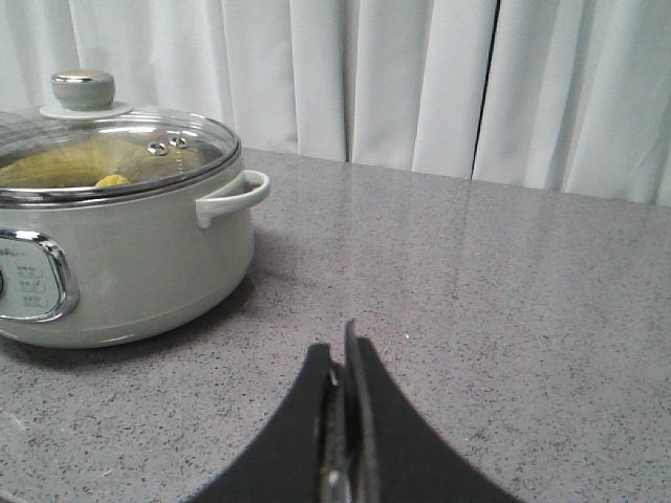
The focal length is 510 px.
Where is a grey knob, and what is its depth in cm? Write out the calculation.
Position in the image: (85, 89)
Opposite edges: (83, 69), (83, 110)
Size in pixels = 110 − 69 = 41 px
Actual size ≈ 3.6 cm
Distance = focal length × actual size / size in pixels = 510 × 3.6 / 41 = 44.8 cm
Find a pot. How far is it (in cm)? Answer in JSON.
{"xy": [127, 233], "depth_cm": 36.0}
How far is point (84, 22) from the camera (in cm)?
90.5
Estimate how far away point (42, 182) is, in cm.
43.0
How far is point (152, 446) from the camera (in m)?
0.337
